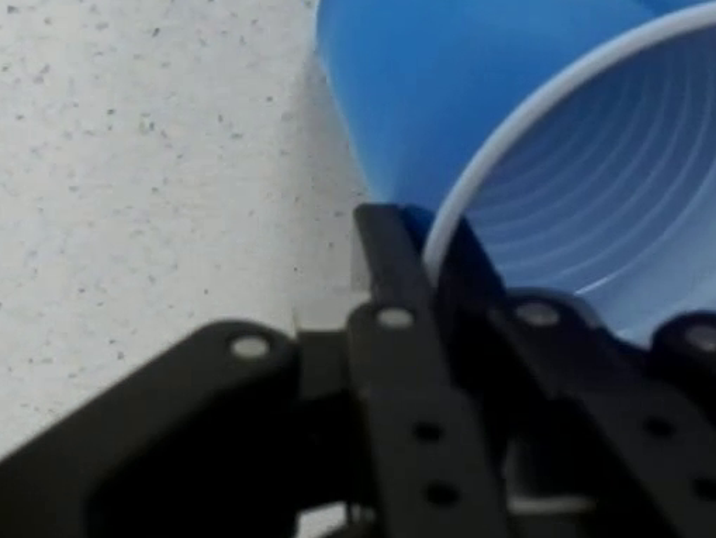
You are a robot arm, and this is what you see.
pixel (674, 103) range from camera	213mm
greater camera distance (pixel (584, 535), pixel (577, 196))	Pixel (577, 196)
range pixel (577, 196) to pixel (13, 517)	161mm
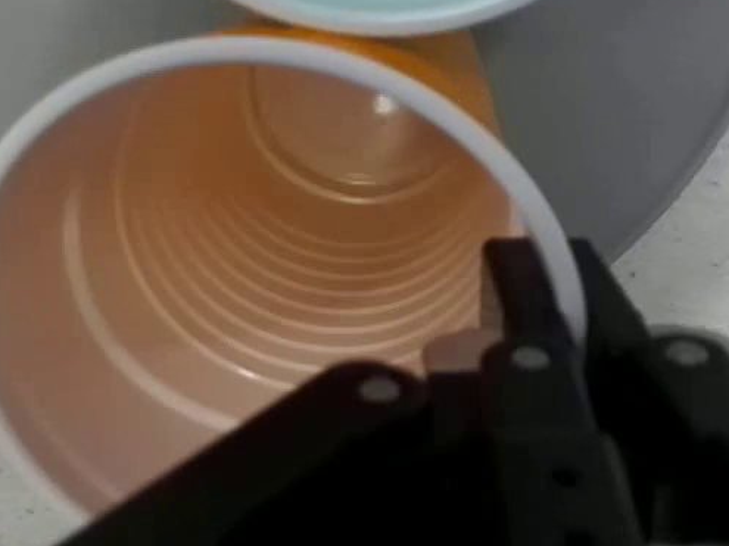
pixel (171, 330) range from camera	206mm
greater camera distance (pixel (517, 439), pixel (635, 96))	Pixel (635, 96)
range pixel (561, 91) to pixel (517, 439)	204mm
